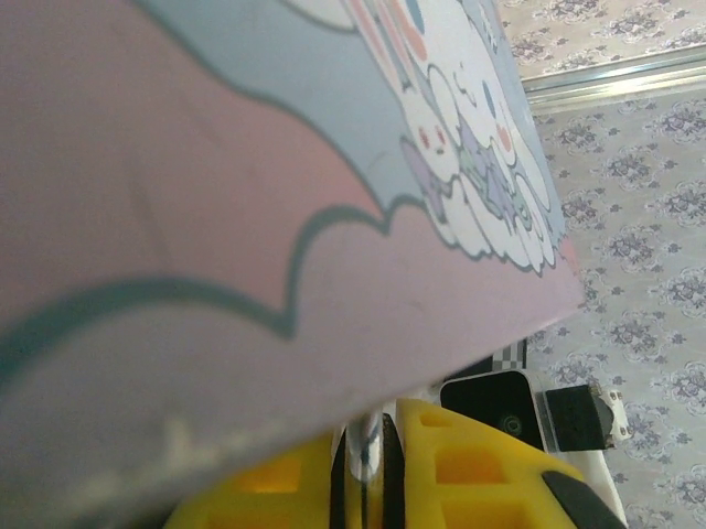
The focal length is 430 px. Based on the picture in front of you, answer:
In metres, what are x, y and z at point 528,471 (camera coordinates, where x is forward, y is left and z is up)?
(0.062, -0.025, -0.030)

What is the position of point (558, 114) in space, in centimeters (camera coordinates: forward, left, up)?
(66.0, -30.8, 23.2)

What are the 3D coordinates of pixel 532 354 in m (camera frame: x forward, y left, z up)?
(0.598, -0.241, -0.124)

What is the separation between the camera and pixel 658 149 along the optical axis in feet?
1.91

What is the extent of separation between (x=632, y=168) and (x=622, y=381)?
290 millimetres

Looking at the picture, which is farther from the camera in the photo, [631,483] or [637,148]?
[637,148]

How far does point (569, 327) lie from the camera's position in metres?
0.58

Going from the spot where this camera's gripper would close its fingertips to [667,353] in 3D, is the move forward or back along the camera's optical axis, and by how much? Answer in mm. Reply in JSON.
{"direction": "forward", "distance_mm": 433}

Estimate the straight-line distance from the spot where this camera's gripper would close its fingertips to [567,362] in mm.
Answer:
566

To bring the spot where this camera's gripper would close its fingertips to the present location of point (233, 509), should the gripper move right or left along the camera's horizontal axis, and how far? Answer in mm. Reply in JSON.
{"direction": "left", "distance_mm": 18}

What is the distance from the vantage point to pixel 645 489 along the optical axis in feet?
1.66

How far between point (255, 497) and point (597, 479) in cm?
15.6

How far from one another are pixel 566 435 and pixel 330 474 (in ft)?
0.43

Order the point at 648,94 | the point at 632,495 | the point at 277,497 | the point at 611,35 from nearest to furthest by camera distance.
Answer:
the point at 277,497 → the point at 632,495 → the point at 611,35 → the point at 648,94

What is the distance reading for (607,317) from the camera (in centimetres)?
56.6

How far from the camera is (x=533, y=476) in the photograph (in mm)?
61

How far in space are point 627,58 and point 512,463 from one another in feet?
2.31

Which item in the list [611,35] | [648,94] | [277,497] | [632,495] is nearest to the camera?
[277,497]

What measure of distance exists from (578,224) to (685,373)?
0.23 m

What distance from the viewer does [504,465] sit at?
0.07 meters

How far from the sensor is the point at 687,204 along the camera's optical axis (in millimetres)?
553

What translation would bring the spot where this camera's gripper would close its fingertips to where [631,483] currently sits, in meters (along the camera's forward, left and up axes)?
(0.419, -0.326, -0.226)

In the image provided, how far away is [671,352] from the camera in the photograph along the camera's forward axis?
52.5 cm

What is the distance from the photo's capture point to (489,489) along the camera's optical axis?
0.06 m

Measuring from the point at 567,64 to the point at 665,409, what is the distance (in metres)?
0.48

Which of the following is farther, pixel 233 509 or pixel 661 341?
pixel 661 341

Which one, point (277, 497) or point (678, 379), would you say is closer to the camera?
point (277, 497)
